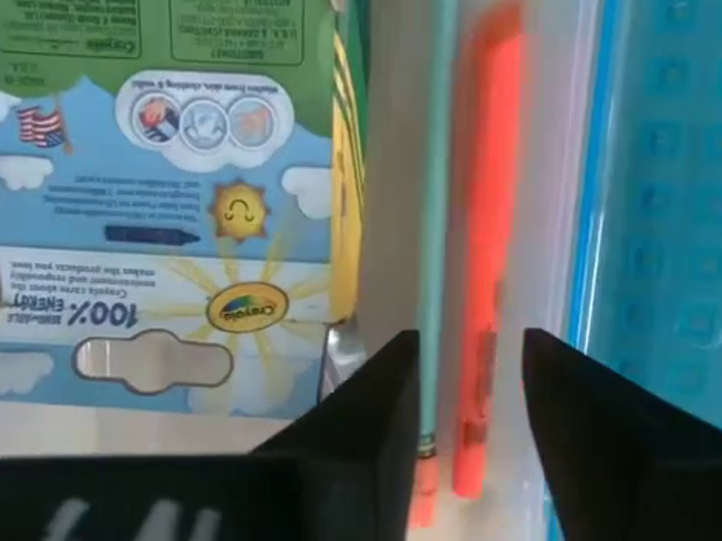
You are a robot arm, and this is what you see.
how much sideways and how much vertical for the gripper to target the teal pen at column 435, row 187
0.009 m left; 0.027 m up
Compute the displacement from the fingertips to the pink-red pen at column 490, row 217 in the end-effector frame.
0.006 m right; 0.020 m up; 0.035 m forward
